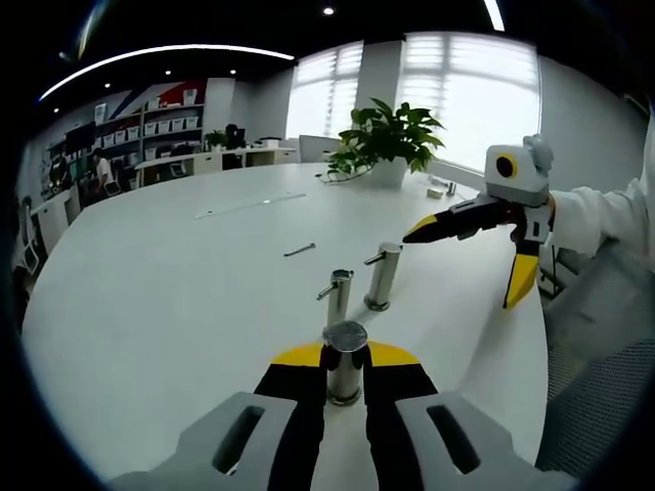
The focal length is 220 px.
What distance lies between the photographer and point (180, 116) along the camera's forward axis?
131.07 inches

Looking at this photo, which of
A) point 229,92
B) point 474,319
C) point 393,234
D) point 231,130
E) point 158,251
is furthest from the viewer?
point 229,92

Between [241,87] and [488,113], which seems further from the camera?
[241,87]

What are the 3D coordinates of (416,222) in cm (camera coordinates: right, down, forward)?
(17.1, -5.8, 46.6)

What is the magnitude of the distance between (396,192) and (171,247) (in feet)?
2.300

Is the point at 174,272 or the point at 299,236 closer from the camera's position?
the point at 174,272

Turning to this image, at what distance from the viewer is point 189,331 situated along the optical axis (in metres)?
0.143

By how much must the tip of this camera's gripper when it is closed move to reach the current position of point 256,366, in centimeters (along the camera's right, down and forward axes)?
(-6.6, 2.9, 1.7)

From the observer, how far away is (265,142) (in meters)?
3.488

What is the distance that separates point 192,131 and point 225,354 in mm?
5859

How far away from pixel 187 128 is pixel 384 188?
550.1cm

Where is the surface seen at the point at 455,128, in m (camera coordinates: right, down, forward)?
(1.305, -1.357, 1.906)

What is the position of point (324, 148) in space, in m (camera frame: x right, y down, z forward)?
(-0.135, -0.853, 1.707)

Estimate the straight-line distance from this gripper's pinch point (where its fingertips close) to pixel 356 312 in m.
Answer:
0.086

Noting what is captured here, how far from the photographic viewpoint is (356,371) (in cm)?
10.2

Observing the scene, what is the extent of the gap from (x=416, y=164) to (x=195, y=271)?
2.942ft

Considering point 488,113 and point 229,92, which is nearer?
point 488,113

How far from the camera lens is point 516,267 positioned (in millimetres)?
122

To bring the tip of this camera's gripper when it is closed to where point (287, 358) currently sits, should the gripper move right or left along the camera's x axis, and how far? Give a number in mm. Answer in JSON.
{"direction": "left", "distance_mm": 27}

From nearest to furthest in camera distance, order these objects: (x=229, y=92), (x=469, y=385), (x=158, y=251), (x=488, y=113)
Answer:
(x=469, y=385) < (x=158, y=251) < (x=488, y=113) < (x=229, y=92)

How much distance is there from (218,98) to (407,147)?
18.894ft

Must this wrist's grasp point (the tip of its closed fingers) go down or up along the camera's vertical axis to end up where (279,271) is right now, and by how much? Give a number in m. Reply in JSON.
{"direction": "up", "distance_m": 0.031}

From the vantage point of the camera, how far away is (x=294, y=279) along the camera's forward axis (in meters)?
0.234

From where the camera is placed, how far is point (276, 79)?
383.2 centimetres

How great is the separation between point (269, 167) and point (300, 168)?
161 mm

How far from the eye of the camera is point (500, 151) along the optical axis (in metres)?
0.161

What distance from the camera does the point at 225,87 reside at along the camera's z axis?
382.6 centimetres
